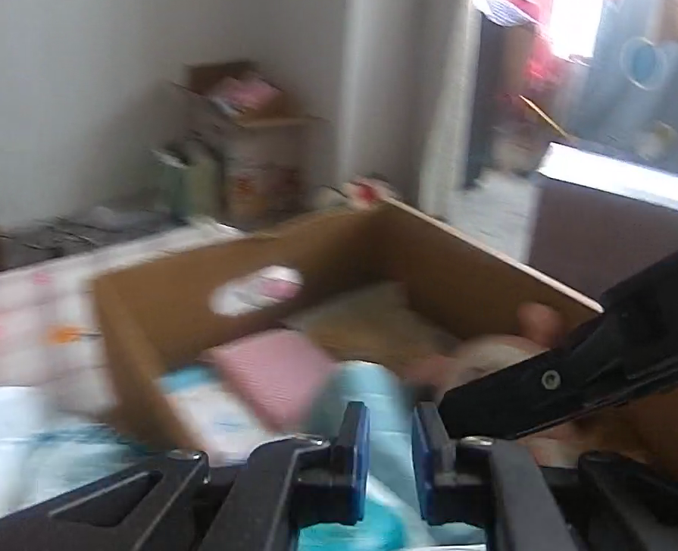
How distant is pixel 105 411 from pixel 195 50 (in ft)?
6.00

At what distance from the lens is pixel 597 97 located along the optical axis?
2.30 metres

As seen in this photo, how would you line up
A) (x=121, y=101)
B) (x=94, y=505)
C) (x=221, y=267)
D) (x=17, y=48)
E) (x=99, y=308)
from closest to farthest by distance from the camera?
(x=94, y=505) < (x=99, y=308) < (x=221, y=267) < (x=17, y=48) < (x=121, y=101)

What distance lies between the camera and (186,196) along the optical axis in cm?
183.6

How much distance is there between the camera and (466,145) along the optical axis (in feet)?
6.83

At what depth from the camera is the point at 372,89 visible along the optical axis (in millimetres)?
1735

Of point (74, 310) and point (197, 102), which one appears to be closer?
point (74, 310)

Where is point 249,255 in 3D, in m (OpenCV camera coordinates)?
(-0.077, -0.018, 0.482)

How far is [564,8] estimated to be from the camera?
234.6 cm

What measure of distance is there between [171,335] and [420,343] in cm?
20.8

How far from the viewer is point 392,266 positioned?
556 millimetres

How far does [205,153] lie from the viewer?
1889 mm

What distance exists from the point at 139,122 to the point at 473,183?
1.33m

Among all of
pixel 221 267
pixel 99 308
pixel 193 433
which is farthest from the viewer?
pixel 221 267

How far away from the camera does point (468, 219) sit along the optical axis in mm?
2047

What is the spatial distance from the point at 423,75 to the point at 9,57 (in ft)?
4.65

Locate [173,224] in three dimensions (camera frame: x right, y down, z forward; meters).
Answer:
(-0.558, -0.170, 1.849)

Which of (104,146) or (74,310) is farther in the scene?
(104,146)

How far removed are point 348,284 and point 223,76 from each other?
1.71m

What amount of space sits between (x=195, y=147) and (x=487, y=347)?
1721 mm

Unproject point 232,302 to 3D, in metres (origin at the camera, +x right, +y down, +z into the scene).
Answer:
(-0.093, 0.023, 0.485)

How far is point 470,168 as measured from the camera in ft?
7.11

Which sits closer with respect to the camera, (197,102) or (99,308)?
(99,308)
